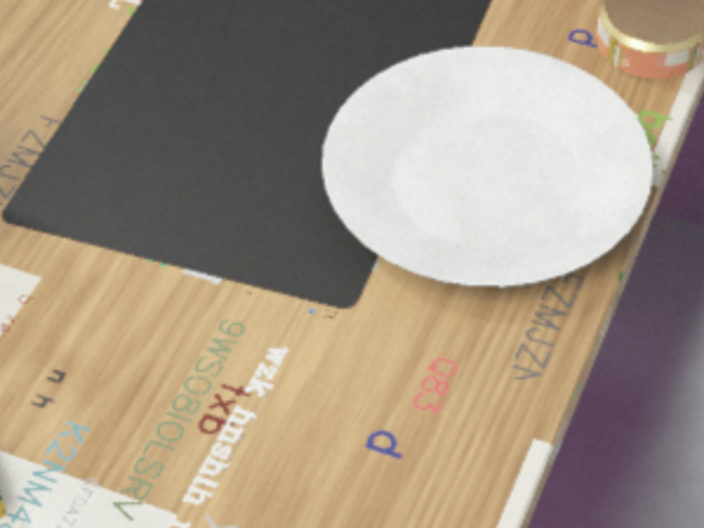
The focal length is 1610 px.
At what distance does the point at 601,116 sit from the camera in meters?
1.150

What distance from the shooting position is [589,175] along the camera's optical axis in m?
1.126

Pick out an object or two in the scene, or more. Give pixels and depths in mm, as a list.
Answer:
- plate (488, 166): 1139 mm

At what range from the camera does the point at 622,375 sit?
1845 millimetres

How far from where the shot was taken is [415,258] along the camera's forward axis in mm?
1069

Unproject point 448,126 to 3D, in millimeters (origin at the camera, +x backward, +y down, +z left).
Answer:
(-1166, -100, -70)

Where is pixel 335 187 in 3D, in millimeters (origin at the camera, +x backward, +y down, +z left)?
(-1107, -53, 11)

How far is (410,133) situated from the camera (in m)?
1.161

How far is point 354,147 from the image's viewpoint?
1.139 meters

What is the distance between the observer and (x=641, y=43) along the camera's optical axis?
1.172m

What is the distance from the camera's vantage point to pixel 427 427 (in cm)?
100.3
